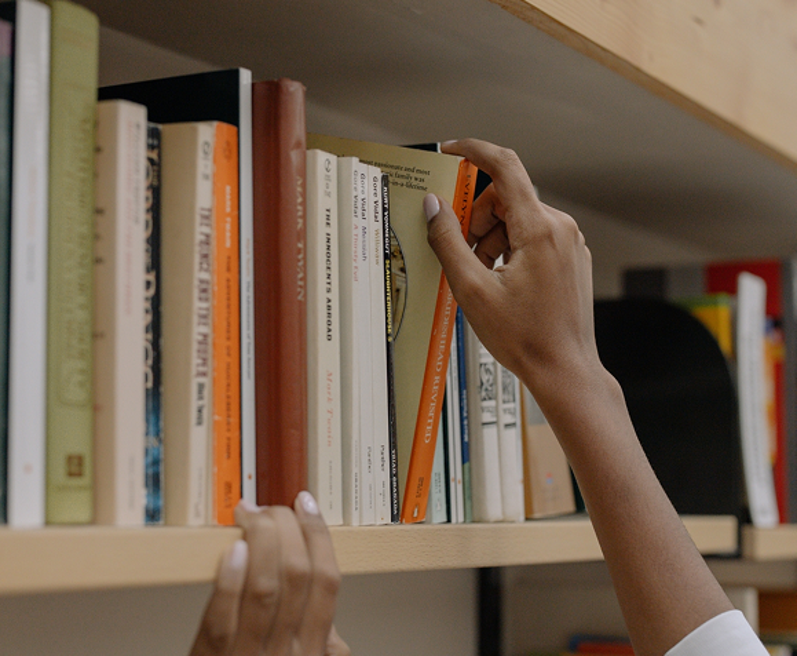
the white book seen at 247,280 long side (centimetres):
20.5
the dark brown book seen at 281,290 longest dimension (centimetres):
20.4
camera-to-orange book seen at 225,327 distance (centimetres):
67.6
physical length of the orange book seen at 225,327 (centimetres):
18.7
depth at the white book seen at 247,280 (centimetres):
69.5
